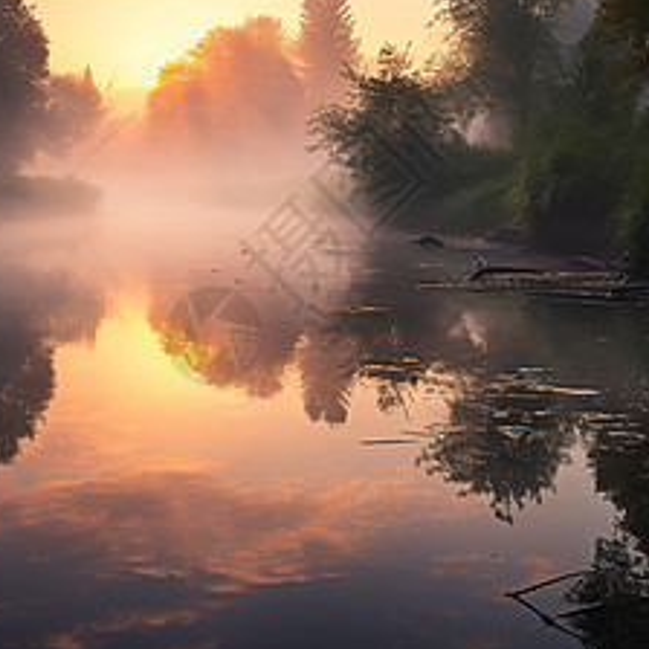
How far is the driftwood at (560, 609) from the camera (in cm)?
393.0
